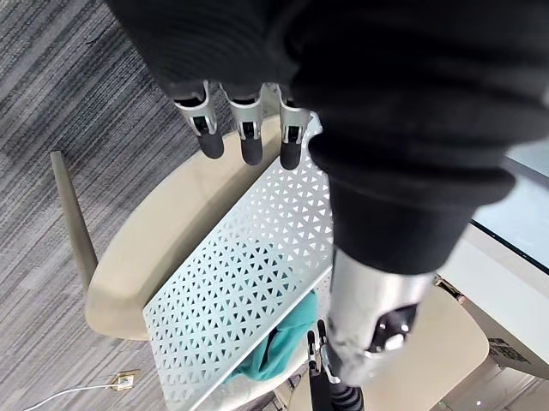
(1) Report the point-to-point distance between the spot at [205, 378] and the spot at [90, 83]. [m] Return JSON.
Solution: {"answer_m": 0.524}
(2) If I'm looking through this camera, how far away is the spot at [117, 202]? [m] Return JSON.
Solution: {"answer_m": 0.614}
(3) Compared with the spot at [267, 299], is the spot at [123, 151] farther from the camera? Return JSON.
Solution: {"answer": true}
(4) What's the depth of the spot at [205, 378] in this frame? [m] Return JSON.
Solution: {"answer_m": 0.225}
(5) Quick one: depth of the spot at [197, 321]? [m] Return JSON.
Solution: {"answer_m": 0.250}
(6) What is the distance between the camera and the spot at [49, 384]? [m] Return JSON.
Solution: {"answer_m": 0.850}
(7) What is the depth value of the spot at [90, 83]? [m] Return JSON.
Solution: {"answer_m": 0.464}
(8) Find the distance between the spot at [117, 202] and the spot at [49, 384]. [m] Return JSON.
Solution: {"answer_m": 0.748}
